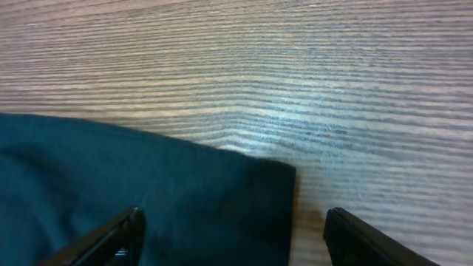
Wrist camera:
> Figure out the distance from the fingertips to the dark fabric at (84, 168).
Approximately 11.9 centimetres.
